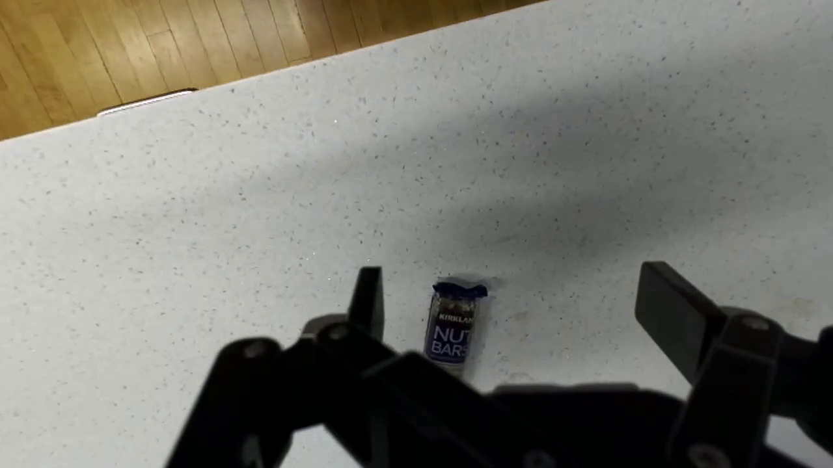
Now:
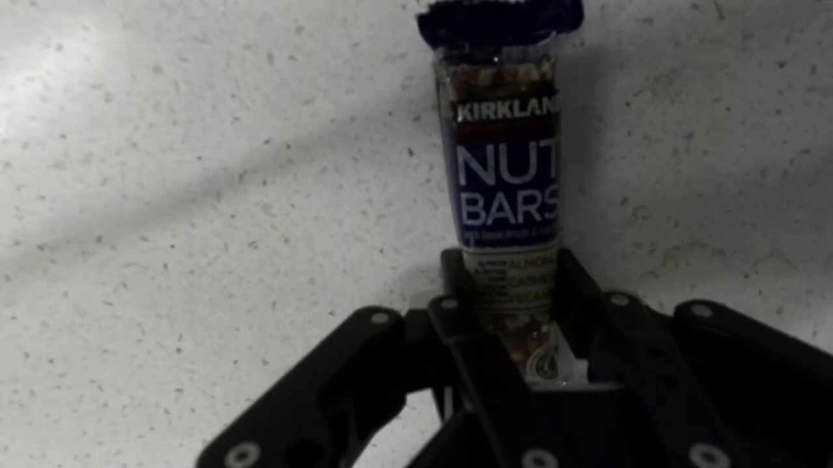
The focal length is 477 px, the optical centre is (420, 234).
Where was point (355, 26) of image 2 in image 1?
[414, 276]
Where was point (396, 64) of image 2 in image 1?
[425, 290]
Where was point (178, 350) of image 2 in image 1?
hidden
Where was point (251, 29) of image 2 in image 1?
hidden
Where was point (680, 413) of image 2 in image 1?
on the gripper
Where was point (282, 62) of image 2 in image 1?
hidden
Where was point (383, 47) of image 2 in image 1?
[422, 284]
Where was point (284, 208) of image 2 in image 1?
hidden
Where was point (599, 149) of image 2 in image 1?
[493, 333]
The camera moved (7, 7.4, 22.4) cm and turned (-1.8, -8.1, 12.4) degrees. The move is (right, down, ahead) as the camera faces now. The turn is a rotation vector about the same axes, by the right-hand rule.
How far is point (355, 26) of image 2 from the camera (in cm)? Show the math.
In image 1: (414, 276)
Lens distortion: small
Corrected for the turn = (414, 276) rotated by (1.8, 8.1, -12.4) degrees = (489, 254)
Parallax in y = 254 - 26 = 228 px
Pixels from centre = 254 - 234 = 20 px
Depth = (focal length * move down - pixels from centre * move ahead) / parallax = (477 * 7.4 - 20 * 22.4) / 228 = (3529.8 - 448) / 228 = 3081.8 / 228 = 13.5 cm
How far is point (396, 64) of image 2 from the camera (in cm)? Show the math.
In image 1: (425, 290)
Lens distortion: small
Corrected for the turn = (425, 290) rotated by (1.8, 8.1, -12.4) degrees = (503, 266)
Parallax in y = 266 - 64 = 202 px
Pixels from centre = 266 - 234 = 32 px
Depth = (focal length * move down - pixels from centre * move ahead) / parallax = (477 * 7.4 - 32 * 22.4) / 202 = (3529.8 - 716.8) / 202 = 2813 / 202 = 13.9 cm
